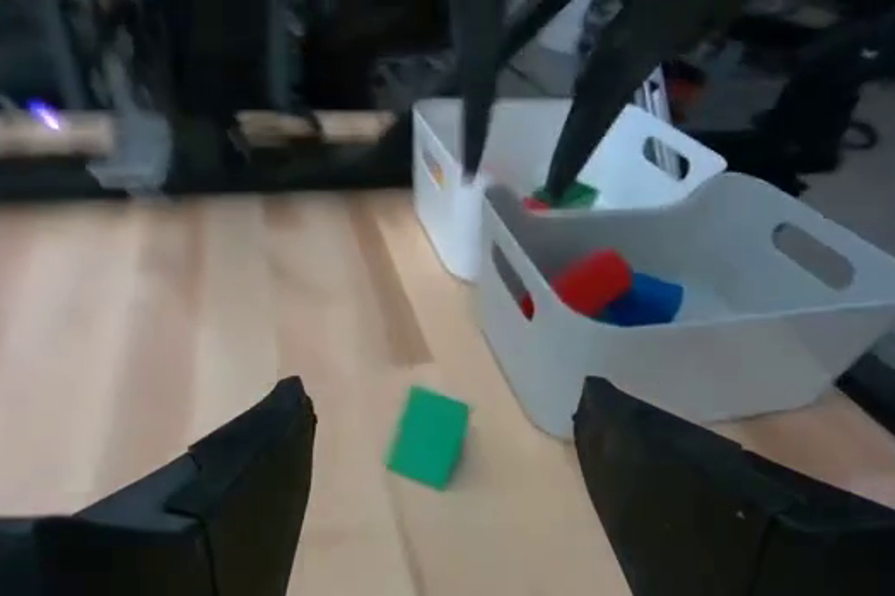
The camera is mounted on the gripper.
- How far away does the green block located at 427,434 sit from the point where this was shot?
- Around 10.1 in
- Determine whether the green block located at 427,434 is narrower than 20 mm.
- No
